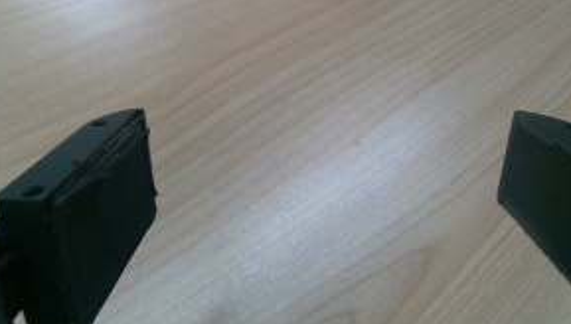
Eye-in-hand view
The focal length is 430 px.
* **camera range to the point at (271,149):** 19 cm
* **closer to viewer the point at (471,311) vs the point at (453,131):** The point at (471,311)
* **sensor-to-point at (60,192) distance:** 7 cm
